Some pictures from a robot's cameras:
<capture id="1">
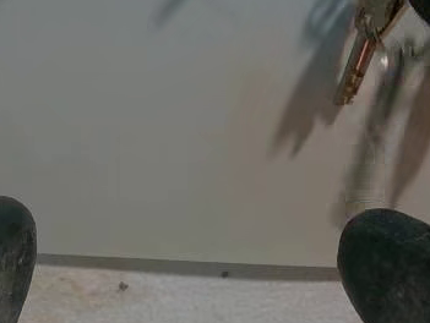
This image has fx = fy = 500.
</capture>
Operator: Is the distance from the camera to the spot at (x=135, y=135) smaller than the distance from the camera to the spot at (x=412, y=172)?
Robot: yes
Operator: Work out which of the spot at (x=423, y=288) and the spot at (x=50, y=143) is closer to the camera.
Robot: the spot at (x=423, y=288)
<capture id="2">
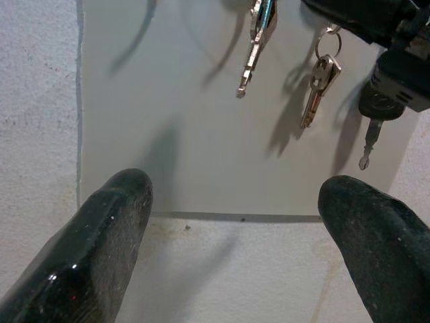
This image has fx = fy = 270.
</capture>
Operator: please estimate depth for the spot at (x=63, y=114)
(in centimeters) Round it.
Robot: 19 cm
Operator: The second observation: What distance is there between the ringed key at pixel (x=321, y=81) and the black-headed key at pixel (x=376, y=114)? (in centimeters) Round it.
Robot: 6 cm
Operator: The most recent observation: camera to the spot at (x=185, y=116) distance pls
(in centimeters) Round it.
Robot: 21 cm
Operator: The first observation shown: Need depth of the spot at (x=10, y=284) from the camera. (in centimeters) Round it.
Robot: 8 cm
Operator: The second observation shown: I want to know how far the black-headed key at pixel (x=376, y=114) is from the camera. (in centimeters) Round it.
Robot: 23 cm
